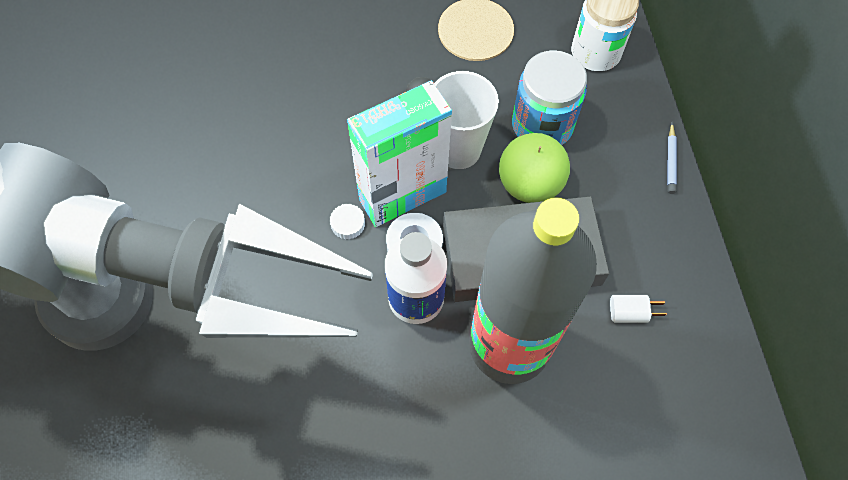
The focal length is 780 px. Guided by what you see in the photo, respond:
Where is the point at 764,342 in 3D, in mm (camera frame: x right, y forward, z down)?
(614, 1408, 185)

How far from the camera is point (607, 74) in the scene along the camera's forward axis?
3.212 feet

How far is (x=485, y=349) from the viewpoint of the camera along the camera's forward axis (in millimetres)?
755

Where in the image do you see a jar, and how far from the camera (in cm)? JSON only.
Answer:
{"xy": [550, 96], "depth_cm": 84.4}

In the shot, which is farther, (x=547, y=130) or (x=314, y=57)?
(x=314, y=57)

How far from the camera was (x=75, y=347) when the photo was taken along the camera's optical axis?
0.820 metres

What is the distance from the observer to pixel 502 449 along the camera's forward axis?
0.790 metres

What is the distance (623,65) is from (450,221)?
0.327m

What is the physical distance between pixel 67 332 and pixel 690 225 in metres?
0.686

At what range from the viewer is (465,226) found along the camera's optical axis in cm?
85.0

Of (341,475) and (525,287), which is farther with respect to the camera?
(341,475)

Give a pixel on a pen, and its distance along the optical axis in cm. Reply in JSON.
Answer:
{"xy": [672, 162], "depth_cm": 91.7}

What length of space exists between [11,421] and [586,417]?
23.19 inches

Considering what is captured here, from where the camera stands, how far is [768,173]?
1.310 metres

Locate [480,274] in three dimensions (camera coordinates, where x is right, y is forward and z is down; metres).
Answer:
(0.060, 0.827, 0.037)

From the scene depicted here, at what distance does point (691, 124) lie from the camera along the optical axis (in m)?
1.579

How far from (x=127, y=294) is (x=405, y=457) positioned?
0.336 metres

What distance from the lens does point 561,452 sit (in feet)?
2.590

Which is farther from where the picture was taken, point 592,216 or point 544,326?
point 592,216
